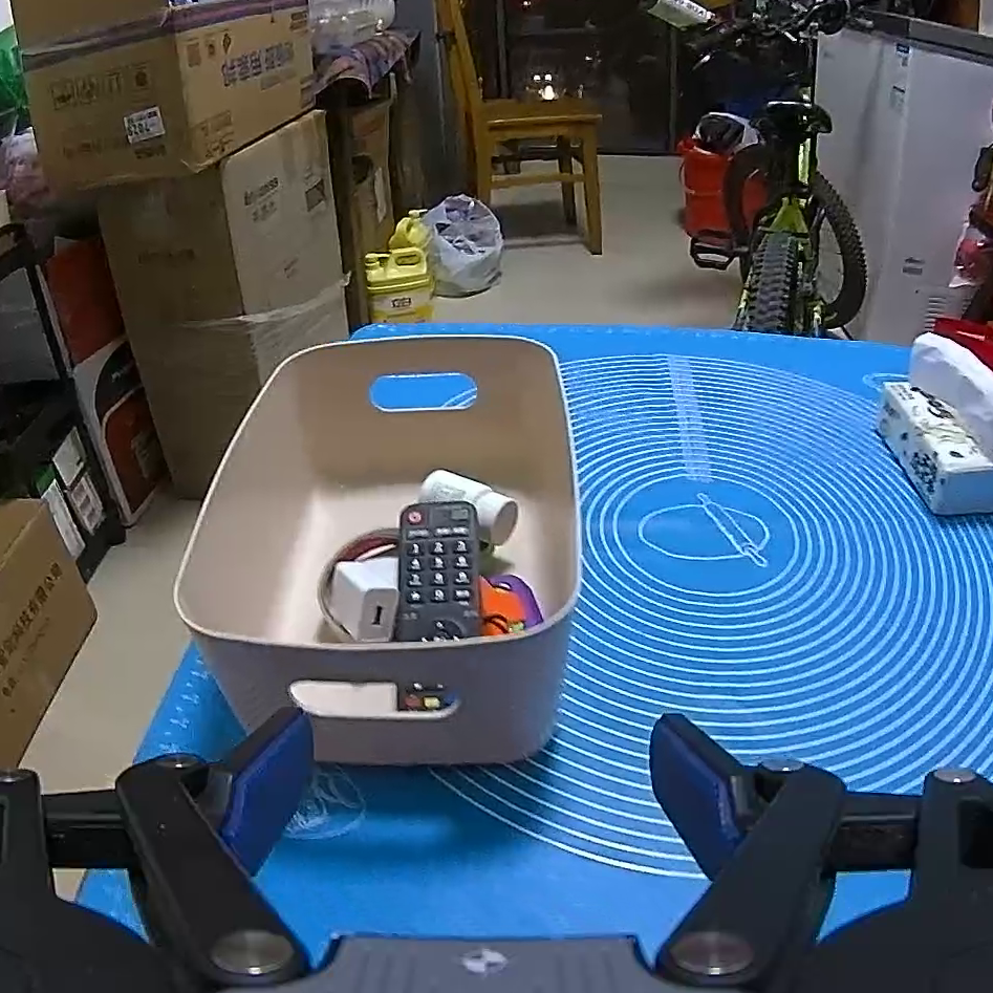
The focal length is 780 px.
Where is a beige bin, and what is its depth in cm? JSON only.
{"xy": [318, 466], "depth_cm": 60.7}
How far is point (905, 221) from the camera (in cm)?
146.9
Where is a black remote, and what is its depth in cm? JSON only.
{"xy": [434, 532], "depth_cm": 48.9}
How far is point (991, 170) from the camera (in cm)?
123.8
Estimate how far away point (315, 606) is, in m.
0.521
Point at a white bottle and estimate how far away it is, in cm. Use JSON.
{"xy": [498, 513], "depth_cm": 50.8}
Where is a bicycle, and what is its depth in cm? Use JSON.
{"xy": [778, 200], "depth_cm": 118.2}
